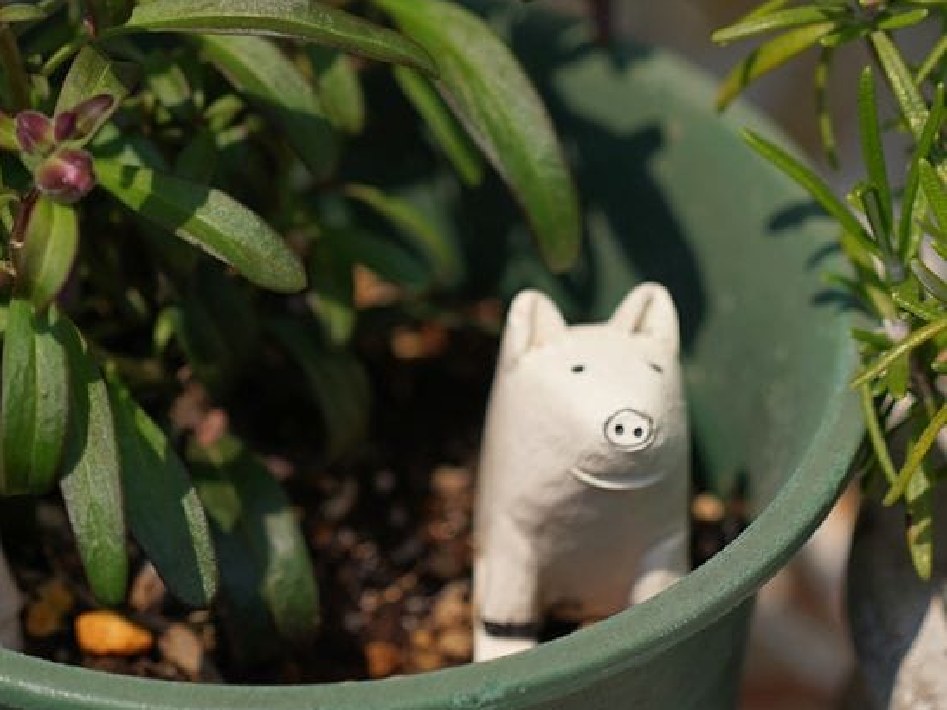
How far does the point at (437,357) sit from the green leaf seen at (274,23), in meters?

Around 0.124 m.

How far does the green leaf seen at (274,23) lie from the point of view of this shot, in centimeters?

Close to 43.2 cm.

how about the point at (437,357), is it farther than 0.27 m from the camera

yep

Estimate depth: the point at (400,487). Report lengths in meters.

I'd estimate 0.521 m.

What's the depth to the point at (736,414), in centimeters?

49.9 cm or so.

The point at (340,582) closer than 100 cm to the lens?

yep

